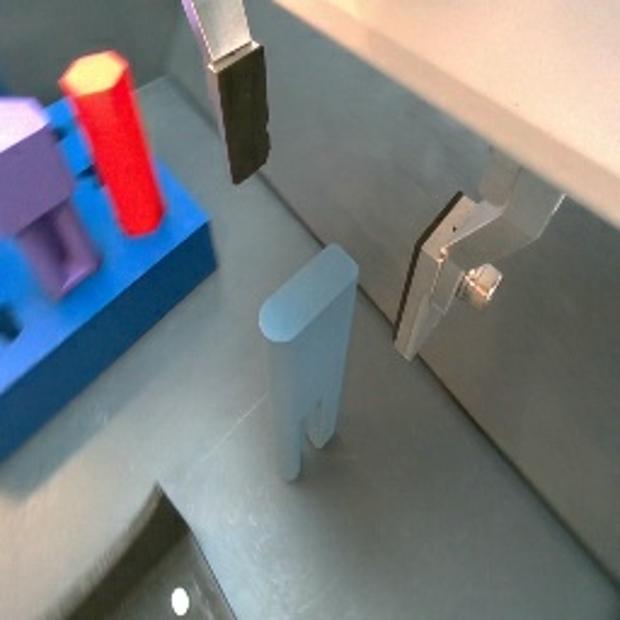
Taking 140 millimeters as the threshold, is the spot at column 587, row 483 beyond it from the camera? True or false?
true
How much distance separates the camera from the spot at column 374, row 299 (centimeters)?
~35.1 centimeters
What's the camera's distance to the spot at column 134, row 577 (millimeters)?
~235 millimeters
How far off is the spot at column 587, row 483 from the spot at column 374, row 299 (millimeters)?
~187 millimeters
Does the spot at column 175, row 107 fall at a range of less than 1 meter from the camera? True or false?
true
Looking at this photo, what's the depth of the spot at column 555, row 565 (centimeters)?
~26.3 centimeters
